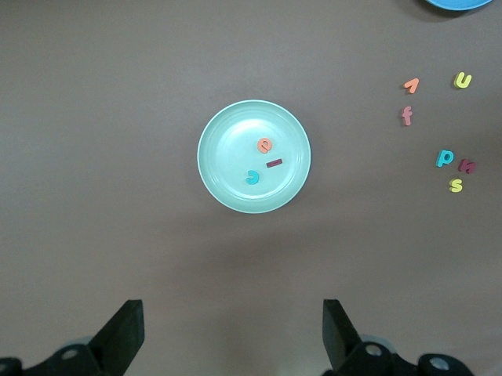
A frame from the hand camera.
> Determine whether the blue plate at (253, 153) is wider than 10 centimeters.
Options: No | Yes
Yes
